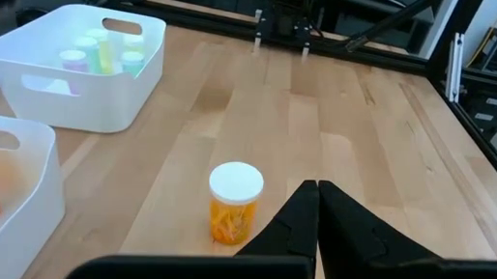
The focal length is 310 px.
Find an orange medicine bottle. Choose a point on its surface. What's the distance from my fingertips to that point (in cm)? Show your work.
Where the fingertips would meet: at (318, 196), depth ≈ 11.0 cm
Orange medicine bottle: at (235, 179), depth ≈ 26.3 cm
Forward = object depth − fingertip depth = 26.3 − 11.0 = 15.3 cm
Right of the fingertips ≈ -5.5 cm
Down from the fingertips ≈ 1.2 cm
Distance = √(forward² + right² + down²) = √(15.3² + (-5.5)² + 1.2²) = 16.3 cm
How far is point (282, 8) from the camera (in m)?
0.669
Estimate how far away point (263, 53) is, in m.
0.657
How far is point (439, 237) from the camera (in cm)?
34.7
